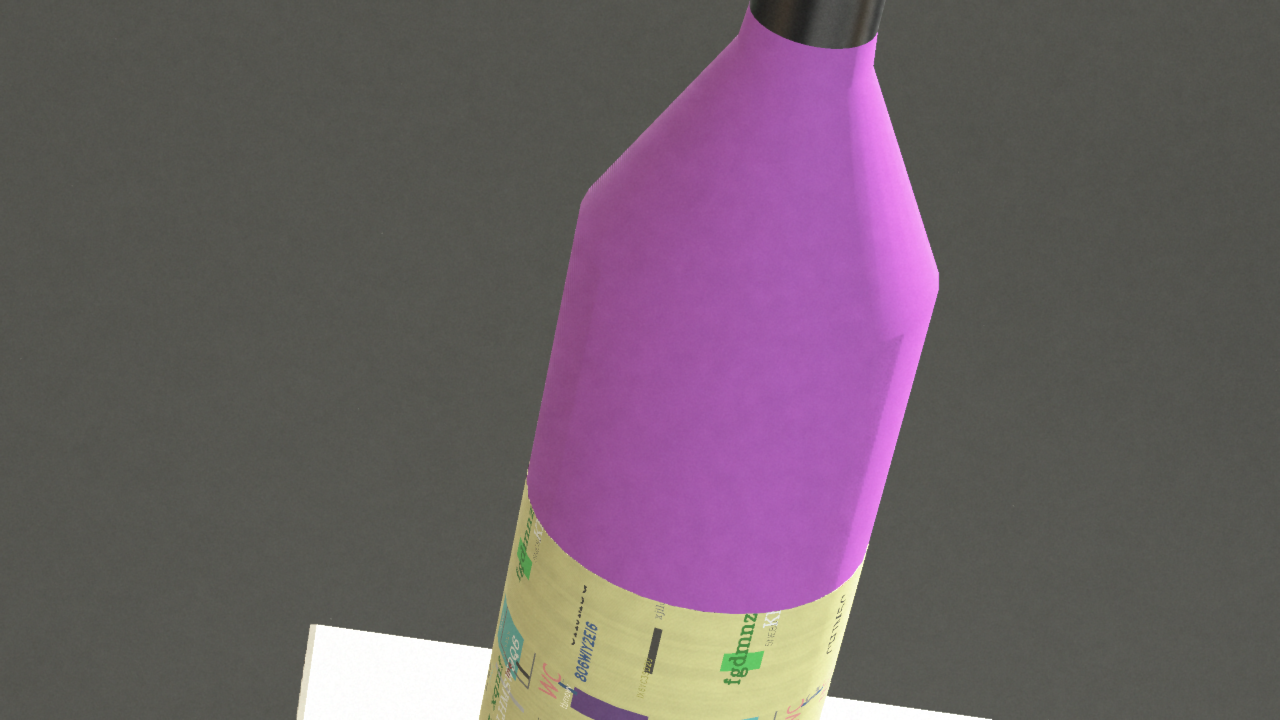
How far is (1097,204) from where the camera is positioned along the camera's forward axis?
293.8cm

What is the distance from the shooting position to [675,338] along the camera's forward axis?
2.364 ft

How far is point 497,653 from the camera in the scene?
811mm

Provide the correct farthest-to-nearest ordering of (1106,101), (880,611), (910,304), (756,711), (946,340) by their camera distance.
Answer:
(1106,101)
(946,340)
(880,611)
(756,711)
(910,304)

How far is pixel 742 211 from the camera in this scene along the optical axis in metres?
0.71

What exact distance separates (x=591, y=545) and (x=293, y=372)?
5.704 feet

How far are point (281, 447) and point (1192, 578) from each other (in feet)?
2.35

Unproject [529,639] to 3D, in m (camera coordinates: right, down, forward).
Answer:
(-0.028, 0.070, 0.790)

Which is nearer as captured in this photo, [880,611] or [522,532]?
[522,532]

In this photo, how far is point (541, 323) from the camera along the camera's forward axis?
2601 mm

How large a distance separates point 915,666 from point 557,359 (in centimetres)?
158.3

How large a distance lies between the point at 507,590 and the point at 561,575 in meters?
0.04

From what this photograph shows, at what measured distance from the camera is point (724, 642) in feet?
2.51

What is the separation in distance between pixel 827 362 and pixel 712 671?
0.09 m

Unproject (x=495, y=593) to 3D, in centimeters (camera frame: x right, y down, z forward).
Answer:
(-10.5, 17.0, 229.3)

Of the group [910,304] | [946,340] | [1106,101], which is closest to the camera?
[910,304]

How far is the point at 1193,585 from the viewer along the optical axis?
2.46 metres

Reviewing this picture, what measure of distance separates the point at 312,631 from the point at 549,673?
20.1 cm

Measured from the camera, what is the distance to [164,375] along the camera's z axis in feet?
8.02

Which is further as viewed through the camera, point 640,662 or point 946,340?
point 946,340

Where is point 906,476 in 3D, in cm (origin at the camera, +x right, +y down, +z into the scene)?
(21.3, 9.3, 251.2)

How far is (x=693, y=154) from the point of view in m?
0.72
